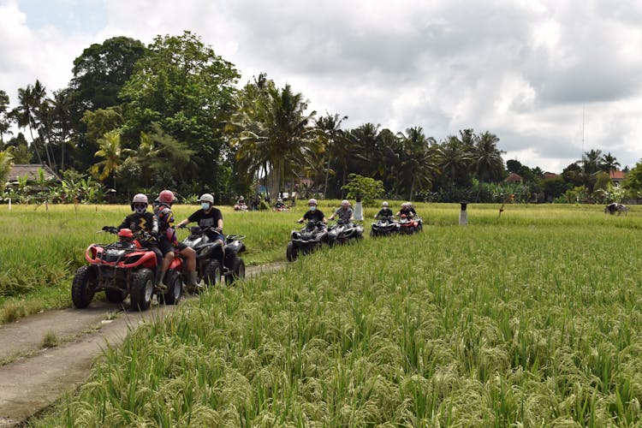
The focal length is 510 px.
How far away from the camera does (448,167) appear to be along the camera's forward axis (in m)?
74.9

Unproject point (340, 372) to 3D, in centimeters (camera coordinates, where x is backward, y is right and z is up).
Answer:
(-316, 12, -97)

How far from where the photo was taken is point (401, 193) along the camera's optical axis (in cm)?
6850

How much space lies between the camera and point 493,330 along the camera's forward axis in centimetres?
425

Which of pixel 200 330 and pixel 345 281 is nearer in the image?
pixel 200 330

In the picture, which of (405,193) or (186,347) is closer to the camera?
(186,347)

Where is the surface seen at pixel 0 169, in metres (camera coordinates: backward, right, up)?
(-34.50, -21.49, 3.01)

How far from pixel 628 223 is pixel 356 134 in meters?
40.9

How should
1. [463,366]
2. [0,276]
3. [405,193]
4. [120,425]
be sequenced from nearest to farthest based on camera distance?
[120,425] → [463,366] → [0,276] → [405,193]

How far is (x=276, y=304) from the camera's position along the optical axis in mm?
5320

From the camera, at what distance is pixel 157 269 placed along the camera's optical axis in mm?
8078

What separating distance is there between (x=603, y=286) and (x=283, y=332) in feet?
15.2

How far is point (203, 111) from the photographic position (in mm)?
45656

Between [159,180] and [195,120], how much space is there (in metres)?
6.15

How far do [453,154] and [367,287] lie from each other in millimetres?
71572

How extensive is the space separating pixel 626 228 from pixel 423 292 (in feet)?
80.3

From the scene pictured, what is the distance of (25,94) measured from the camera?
60.3 meters

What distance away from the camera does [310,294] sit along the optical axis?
5.80 meters

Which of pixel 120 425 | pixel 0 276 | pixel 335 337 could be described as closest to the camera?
pixel 120 425

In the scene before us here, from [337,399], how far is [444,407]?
600 mm

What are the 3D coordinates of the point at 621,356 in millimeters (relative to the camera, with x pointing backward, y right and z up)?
(-3590, 2099, -994)

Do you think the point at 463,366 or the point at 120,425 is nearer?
the point at 120,425

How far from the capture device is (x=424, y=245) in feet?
42.4
